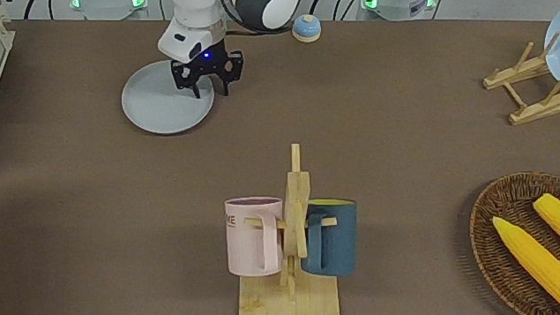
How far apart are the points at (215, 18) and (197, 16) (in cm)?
3.3
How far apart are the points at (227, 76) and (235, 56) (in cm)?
5.6
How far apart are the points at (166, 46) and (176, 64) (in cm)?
11.1
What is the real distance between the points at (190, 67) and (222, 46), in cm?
8.4
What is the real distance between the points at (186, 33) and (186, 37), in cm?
0.8
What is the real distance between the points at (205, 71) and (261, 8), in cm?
25.7
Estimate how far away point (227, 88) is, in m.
1.118
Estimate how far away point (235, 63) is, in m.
1.056
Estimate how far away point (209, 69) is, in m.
1.055
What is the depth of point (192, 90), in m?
1.101
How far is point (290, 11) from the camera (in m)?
0.873
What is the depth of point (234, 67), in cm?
106.7
